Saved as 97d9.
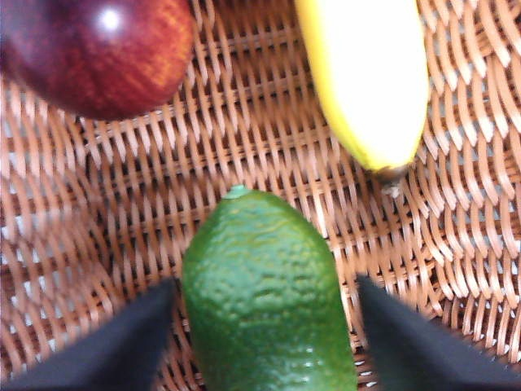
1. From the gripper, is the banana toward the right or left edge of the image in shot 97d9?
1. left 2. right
2
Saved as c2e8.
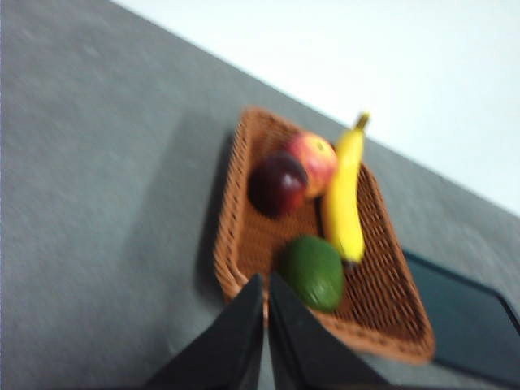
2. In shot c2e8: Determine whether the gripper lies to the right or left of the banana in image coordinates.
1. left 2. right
1
